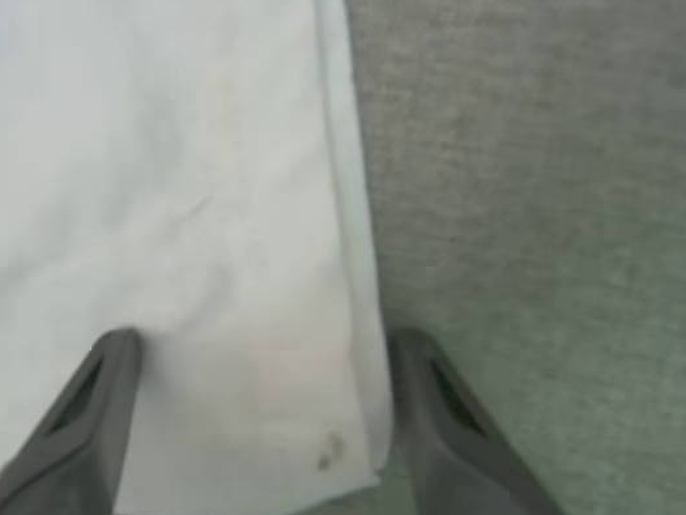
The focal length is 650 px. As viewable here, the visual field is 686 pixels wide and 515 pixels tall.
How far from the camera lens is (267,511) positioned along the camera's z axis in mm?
97

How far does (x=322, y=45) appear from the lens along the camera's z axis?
0.301 ft

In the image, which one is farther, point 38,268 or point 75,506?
point 38,268

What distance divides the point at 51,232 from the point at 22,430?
3.4 cm

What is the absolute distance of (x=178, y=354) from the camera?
95 millimetres

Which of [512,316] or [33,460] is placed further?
[512,316]

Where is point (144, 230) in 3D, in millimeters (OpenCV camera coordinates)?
(-30, -4, 94)

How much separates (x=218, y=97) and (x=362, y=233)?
0.03 metres

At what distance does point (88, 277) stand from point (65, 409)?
2.2cm

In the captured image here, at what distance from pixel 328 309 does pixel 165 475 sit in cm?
3.7

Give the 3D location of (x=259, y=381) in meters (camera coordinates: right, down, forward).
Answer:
(-0.013, 0.018, 0.094)

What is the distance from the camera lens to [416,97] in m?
0.09

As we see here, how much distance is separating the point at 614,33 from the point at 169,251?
0.224 feet

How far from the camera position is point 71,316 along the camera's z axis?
3.79 inches

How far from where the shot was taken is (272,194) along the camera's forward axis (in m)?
0.09

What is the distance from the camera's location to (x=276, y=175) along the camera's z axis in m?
0.09

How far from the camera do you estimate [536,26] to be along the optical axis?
9.3cm

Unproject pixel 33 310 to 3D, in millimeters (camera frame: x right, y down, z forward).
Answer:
(-49, 8, 96)

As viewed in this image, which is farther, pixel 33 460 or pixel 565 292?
pixel 565 292

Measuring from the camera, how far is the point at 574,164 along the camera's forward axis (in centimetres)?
9.3
